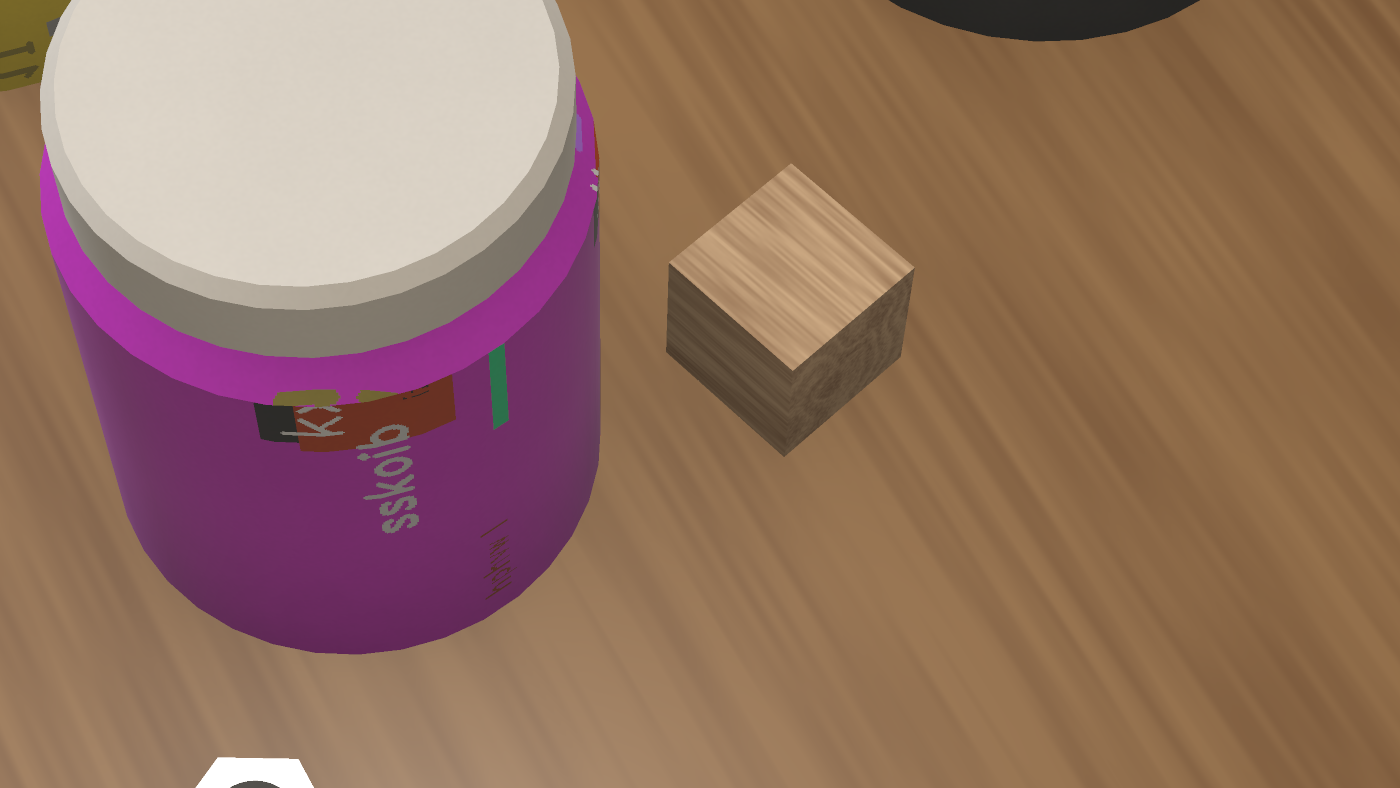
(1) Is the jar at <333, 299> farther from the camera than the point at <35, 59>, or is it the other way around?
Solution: the point at <35, 59>
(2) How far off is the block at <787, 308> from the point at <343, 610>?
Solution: about 78 millimeters
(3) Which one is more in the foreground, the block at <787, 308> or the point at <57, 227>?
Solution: the point at <57, 227>
